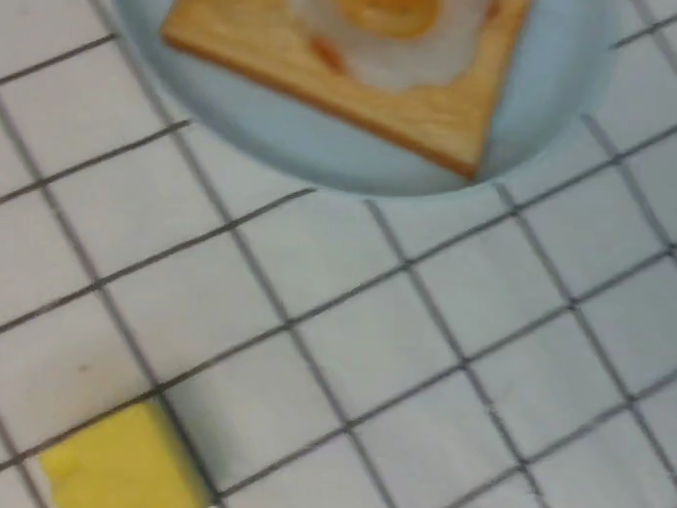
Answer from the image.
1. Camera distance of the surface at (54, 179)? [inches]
Around 12.8 in.
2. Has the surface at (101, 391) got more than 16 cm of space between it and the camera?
Yep.
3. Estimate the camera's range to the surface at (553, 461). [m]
Around 0.306 m.
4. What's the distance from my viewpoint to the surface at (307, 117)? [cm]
Around 33.0 cm.
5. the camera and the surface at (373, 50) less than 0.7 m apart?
Yep.
